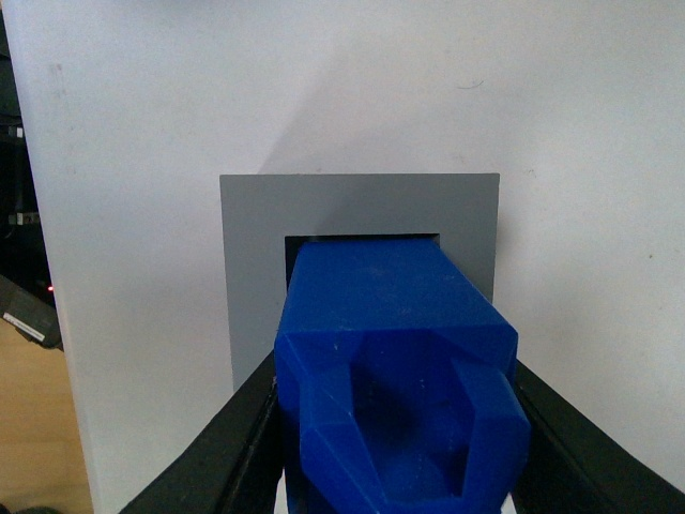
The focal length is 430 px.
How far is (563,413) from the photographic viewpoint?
0.075m

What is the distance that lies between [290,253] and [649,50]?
0.234m

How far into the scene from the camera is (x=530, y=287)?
240 millimetres

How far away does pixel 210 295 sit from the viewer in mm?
221

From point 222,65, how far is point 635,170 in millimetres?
230

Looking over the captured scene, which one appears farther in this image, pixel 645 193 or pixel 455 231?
pixel 645 193

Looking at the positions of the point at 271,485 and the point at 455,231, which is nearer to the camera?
the point at 271,485

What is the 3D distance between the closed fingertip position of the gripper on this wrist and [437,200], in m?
0.061

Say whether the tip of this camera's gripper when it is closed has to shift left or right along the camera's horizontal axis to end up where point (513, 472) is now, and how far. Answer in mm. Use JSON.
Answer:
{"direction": "right", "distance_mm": 20}

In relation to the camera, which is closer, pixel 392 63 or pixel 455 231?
pixel 455 231

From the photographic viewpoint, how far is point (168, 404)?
0.745 ft

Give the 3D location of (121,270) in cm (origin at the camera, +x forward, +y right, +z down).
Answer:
(21.5, -11.2, 0.4)

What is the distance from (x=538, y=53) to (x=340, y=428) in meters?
0.233

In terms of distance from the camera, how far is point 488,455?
0.066 metres

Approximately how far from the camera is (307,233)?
136 mm

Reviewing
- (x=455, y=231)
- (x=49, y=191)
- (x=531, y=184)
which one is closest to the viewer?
(x=455, y=231)

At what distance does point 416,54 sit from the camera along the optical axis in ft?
0.708

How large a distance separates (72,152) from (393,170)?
158mm

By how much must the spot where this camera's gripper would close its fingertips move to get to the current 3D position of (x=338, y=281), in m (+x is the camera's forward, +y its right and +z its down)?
(0.001, -0.009, -0.018)

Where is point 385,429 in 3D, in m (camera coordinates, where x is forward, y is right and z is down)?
(0.075, 0.008, 0.029)

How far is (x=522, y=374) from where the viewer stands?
3.36 inches

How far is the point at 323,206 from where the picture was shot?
13.5 centimetres

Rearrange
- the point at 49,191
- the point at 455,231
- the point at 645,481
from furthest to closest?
the point at 49,191 → the point at 455,231 → the point at 645,481

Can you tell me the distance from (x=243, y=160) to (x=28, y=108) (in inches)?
4.04

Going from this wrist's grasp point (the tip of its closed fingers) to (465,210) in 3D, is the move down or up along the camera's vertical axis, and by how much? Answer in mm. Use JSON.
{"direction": "up", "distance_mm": 39}

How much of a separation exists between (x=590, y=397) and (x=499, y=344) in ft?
0.746

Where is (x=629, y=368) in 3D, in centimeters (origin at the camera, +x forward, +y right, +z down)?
(25.6, 17.4, 6.5)
